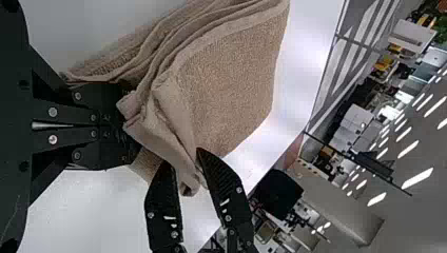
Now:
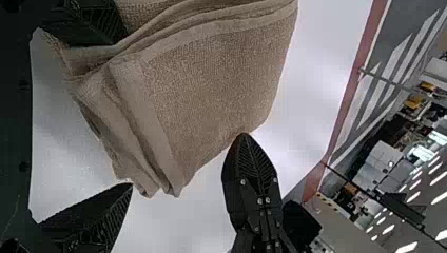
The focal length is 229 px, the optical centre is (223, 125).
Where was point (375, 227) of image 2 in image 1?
[350, 183]
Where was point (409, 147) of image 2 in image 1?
[379, 107]
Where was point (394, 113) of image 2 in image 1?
[365, 76]
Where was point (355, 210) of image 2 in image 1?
[333, 170]
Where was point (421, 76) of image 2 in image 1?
[389, 38]
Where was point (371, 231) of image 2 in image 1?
[347, 187]
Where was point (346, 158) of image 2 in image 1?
[323, 123]
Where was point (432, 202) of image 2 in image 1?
[398, 156]
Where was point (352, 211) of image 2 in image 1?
[330, 172]
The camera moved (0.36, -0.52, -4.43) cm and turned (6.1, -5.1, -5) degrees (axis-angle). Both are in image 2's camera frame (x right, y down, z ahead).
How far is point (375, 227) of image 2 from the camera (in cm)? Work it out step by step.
Match in image 1: (350, 183)
Lens distortion: small
Without the rotation = (350, 183) rotated by (-6.1, 5.1, 5) degrees = (376, 227)
Parallax in x = 376 - 375 = 1 px, too small to triangulate
Depth: about 621.6 cm
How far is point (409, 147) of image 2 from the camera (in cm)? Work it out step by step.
Match in image 1: (379, 107)
Lens distortion: small
Without the rotation = (379, 107) rotated by (-6.1, 5.1, 5) degrees = (411, 147)
Parallax in x = 411 - 409 = 2 px, too small to triangulate
Depth: about 755.5 cm
